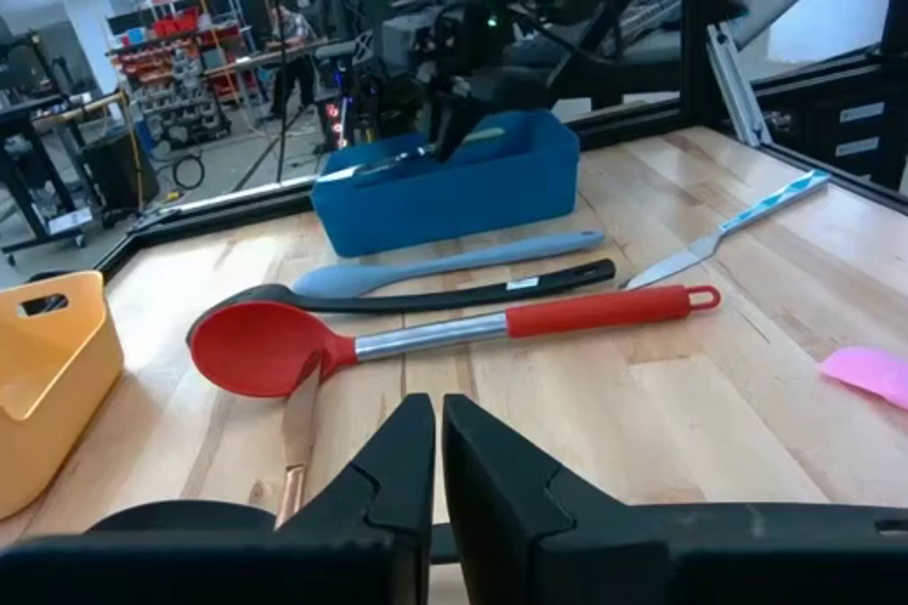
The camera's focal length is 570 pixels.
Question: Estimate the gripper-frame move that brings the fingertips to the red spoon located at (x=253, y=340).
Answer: 10.0 centimetres left, 8.9 centimetres down, 25.7 centimetres forward.

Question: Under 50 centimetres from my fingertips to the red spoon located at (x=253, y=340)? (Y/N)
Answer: Y.

